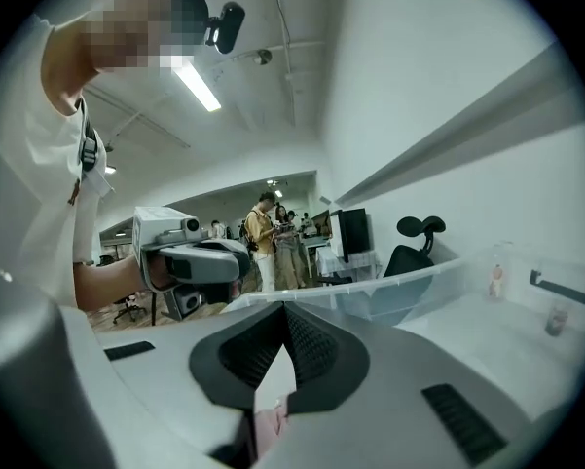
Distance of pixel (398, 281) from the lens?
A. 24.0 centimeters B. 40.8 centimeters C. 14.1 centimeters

A

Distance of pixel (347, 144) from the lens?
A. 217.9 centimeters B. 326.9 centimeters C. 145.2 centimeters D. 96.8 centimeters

C

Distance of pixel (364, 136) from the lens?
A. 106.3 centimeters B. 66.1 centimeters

A

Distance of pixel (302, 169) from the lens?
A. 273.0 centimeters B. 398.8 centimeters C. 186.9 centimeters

A

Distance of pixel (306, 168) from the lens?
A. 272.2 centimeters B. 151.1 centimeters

A

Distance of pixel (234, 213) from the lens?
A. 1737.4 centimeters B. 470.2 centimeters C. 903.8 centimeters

B

